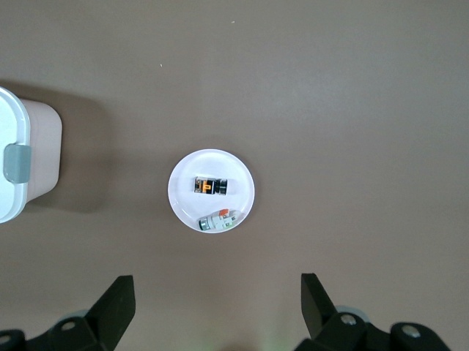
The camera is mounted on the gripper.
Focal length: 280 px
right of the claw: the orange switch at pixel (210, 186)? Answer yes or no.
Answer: No.
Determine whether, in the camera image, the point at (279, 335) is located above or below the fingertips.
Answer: Below.
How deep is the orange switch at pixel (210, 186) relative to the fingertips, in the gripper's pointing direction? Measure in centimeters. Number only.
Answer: 42.9
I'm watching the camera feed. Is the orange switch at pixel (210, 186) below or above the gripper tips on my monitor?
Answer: Above.
